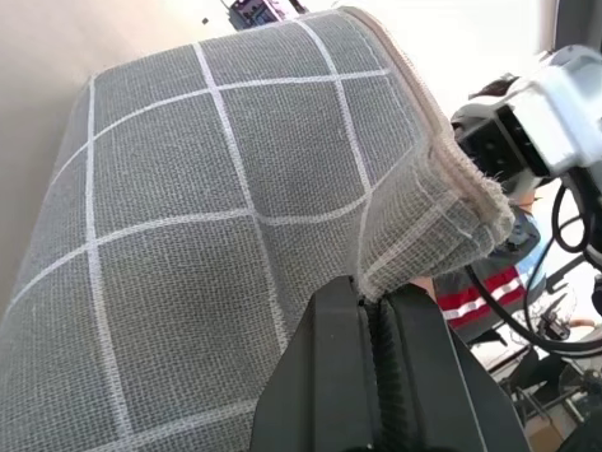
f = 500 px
What depth does the camera see the plaid fabric at (x=203, y=241) at (m)? Reply in plain English. Answer: 0.114 m from the camera.
Tell me the distance from the camera to pixel (x=42, y=45). (Unit: m) Reply in plain English. Answer: Depth: 0.243 m.
How far is the plaid fabric at (x=203, y=241) to pixel (x=41, y=14) (m)? Reply in plain English. Answer: I get 0.222 m.
Compute the depth difference, pixel (x=195, y=182) minus pixel (x=83, y=363). (Unit: m) Reply in plain English. Answer: 0.028 m, approximately.
Estimate how far from the lens pixel (x=41, y=14) is. (Unit: m) Reply in plain English. Answer: Its depth is about 0.268 m.
Say the depth of pixel (x=480, y=112). (Unit: m) Reply in plain English. Answer: It's about 0.266 m away.
